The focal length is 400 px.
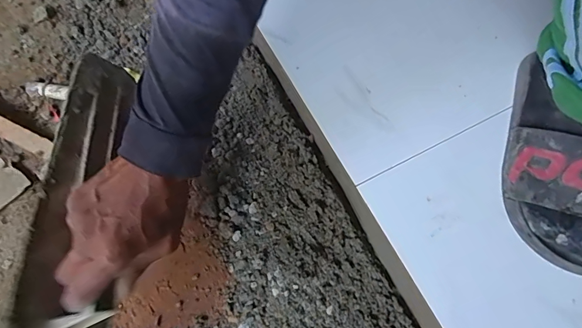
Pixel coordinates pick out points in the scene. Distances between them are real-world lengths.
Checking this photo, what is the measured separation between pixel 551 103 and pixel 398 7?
0.33 m

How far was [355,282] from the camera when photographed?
0.48 metres

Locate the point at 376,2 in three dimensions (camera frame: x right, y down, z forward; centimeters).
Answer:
(14.1, -26.5, 66.1)

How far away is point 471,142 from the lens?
47.9 centimetres

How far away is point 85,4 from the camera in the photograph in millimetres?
616

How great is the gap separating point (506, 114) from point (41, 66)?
0.64m

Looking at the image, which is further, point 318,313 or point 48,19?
point 48,19

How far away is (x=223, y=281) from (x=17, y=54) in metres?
0.45

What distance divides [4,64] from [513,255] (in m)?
0.70

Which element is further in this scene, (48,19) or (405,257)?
(48,19)

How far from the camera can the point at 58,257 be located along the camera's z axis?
38.4cm

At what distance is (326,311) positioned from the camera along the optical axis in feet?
1.52

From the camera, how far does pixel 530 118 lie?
440 millimetres

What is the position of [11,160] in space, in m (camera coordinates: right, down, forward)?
(-0.372, -0.004, 0.539)

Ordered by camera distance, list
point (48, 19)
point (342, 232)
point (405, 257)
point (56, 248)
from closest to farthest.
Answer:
point (56, 248) → point (405, 257) → point (342, 232) → point (48, 19)

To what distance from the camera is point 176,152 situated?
0.35m

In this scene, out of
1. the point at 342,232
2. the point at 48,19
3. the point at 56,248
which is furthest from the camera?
the point at 48,19

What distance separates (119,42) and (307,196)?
0.36 m

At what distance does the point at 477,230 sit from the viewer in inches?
17.00

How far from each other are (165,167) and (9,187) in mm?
314

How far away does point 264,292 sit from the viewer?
1.539 feet

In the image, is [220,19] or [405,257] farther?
[405,257]

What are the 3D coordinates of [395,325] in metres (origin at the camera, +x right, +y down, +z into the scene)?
(0.120, 0.185, 0.464)
